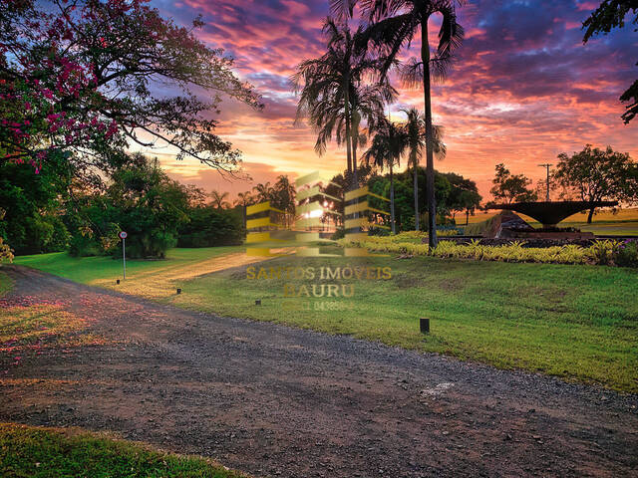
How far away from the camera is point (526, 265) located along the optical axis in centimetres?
1340

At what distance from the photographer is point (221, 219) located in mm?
53000

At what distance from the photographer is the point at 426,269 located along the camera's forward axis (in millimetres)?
15398

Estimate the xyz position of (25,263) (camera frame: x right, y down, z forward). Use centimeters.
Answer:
(-2985, 248, 3744)

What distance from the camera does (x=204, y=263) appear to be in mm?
30625

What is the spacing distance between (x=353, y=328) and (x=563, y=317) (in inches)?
216

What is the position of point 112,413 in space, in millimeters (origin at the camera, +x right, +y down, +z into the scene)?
(-2671, 2259, 4754)

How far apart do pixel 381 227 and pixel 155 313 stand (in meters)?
37.5

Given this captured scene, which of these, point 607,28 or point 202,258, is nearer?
point 607,28

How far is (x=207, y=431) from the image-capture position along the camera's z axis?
4.30 metres

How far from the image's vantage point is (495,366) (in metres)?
6.30

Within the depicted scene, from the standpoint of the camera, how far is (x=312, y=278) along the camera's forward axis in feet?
57.6

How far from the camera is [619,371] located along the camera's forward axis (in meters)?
5.98

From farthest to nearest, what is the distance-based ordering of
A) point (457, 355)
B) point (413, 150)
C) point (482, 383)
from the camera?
point (413, 150) → point (457, 355) → point (482, 383)

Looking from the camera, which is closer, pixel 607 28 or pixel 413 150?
pixel 607 28

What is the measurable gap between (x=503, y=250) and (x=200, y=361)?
12848 millimetres

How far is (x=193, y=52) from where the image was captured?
6332 mm

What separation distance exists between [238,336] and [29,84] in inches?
240

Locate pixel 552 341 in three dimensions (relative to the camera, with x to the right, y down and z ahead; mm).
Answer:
(4960, 2168, 7812)

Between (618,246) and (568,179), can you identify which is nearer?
(618,246)

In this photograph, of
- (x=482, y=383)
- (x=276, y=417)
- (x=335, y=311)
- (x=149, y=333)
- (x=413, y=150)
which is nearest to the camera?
(x=276, y=417)

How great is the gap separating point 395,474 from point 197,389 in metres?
3.18

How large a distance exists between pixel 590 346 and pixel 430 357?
3.47m
